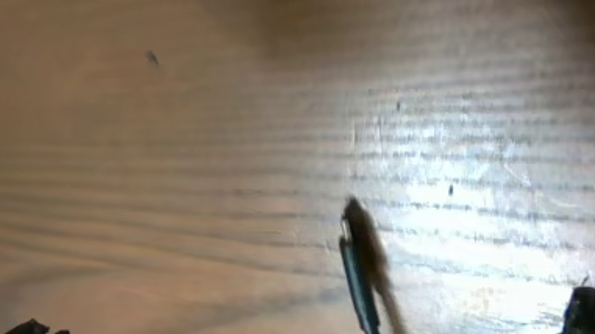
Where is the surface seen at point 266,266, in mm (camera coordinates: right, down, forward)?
(-11, 35, 178)

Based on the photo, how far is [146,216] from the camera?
0.190 m

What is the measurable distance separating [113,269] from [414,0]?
16.1 cm

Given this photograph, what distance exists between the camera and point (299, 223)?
0.166 m

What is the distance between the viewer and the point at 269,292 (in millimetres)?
183

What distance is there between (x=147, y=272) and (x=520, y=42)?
158 millimetres

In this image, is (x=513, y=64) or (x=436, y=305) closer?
(x=513, y=64)

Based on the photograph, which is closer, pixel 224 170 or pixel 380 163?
pixel 380 163

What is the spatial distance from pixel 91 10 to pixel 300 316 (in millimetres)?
126

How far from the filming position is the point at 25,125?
195 mm

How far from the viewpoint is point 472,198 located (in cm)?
14.0

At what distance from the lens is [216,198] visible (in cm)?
17.4

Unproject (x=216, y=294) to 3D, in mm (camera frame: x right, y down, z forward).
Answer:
(-31, 49, 194)

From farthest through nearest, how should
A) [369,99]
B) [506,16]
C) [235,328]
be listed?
1. [235,328]
2. [369,99]
3. [506,16]

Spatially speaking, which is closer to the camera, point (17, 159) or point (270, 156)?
point (270, 156)

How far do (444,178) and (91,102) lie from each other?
0.122 m

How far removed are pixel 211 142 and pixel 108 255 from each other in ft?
0.263

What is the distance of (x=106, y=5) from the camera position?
158 millimetres

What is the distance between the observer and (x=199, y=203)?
0.584ft

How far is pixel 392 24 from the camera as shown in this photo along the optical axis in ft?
0.422

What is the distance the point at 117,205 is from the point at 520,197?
0.464 ft

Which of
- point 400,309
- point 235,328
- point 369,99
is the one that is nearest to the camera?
point 369,99

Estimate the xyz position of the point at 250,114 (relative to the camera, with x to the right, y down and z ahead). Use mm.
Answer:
(-14, -16, 156)
